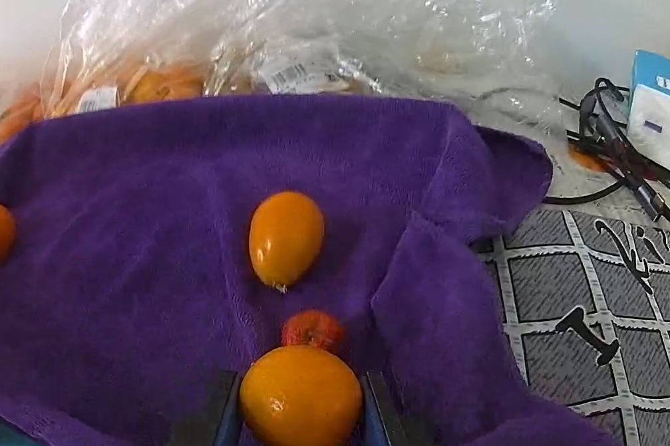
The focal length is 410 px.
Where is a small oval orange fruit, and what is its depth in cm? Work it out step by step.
Location: (287, 226)
Edge pixels: (265, 284), (302, 194)
Apparent size = sqrt((302 - 265)**2 + (284 - 194)**2) = 97 px
Physical size ~ 4.0 cm
Depth = focal length * physical size / apparent size = 410 * 4.0 / 97 = 16.9 cm
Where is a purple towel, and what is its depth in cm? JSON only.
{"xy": [128, 292], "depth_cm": 18.4}
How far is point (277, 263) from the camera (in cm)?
16.3
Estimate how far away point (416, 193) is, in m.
0.199
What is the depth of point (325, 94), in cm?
21.8
